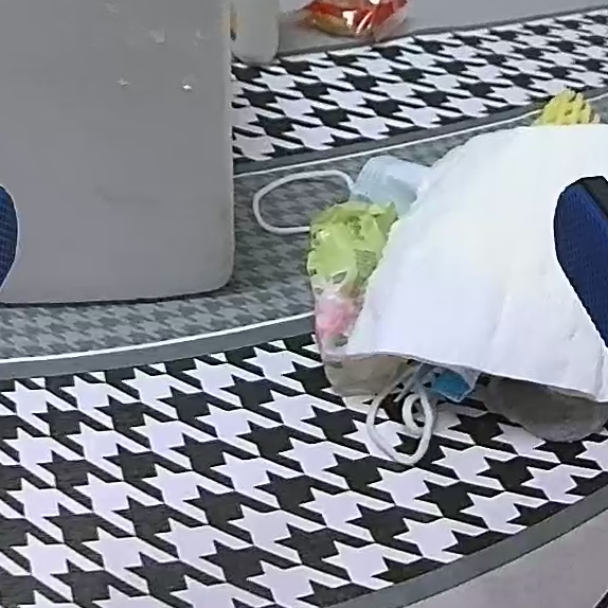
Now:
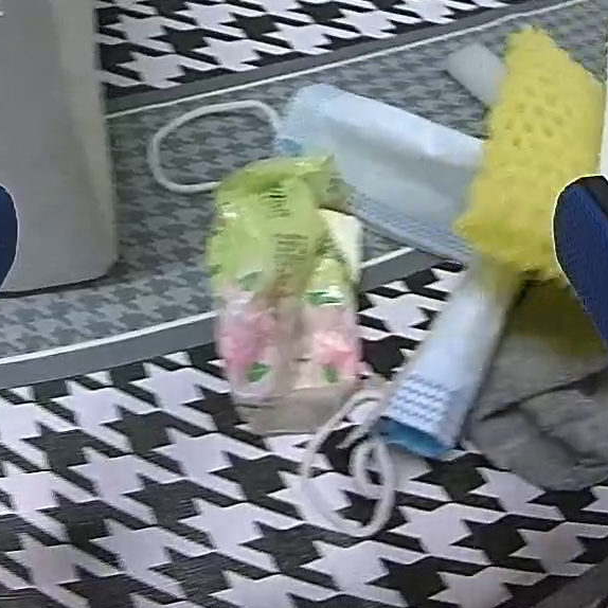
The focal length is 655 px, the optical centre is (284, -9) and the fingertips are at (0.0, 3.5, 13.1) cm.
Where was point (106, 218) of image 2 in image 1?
[231, 241]
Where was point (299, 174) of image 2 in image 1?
[371, 213]
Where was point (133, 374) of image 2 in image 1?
[245, 354]
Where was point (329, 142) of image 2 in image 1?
[392, 195]
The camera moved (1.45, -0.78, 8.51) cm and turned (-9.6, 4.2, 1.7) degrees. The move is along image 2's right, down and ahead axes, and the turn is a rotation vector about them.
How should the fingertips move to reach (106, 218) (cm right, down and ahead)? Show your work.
In image 1: (231, 241)
Lens distortion: large, but it has little effect on this depth
Without the rotation = (231, 241) rotated by (9.6, -4.2, -1.7) degrees = (191, 125)
Shift in y = 125 - 218 = -93 px
Pixels from centre = 125 - (-9) = 134 px
Depth = (focal length * move down - pixels from centre * move ahead) / shift = (655 * (-0.78) - 134 * 8.51) / (-93) = (-510.9 - 1140.34) / (-93) = -1651.24 / (-93) = 17.8 cm
Right of the camera ≈ -5.2 cm
Down from the camera ≈ 6.6 cm
From the fingertips = (right, down, depth) - fingertips = (-5.2, 6.6, 17.8) - (0.0, 3.5, 13.1) = (-5.2, 3.1, 4.7) cm
Between the fingers? no
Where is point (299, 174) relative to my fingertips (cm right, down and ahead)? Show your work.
In image 1: (371, 213)
Lens distortion: too large to triangulate
Estimated depth ≈ 18.9 cm
Right of the camera = (x - centre x) * depth / focal length = (299 - 284) * 18.9 / 655 = 0.4 cm
Down from the camera = (y - centre y) * depth / focal length = (174 - (-9)) * 18.9 / 655 = 5.3 cm
From the fingertips = (right, down, depth) - fingertips = (0.4, 5.3, 18.9) - (0.0, 3.5, 13.1) = (0.4, 1.8, 5.8) cm
Between the fingers? no
